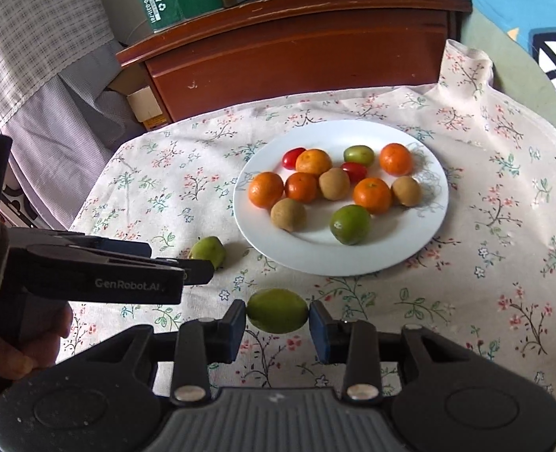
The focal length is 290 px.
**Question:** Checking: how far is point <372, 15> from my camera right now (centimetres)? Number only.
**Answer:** 28.3

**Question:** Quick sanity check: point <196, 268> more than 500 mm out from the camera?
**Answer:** no

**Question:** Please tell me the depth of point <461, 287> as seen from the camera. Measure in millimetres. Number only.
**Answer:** 183

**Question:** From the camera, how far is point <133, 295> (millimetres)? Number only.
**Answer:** 132

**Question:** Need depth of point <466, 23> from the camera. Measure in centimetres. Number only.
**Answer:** 25.7

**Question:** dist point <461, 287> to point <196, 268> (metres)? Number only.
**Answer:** 0.192

